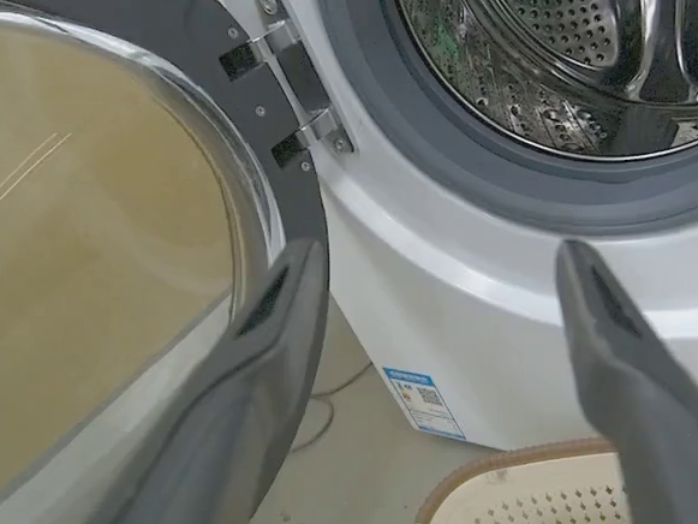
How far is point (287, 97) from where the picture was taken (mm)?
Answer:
466
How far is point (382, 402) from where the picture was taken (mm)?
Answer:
856
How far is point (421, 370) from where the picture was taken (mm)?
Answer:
630
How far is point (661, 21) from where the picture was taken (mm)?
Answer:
613
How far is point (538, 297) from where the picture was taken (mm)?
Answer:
477
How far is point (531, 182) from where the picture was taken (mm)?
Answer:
438
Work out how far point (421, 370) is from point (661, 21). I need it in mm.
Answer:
475
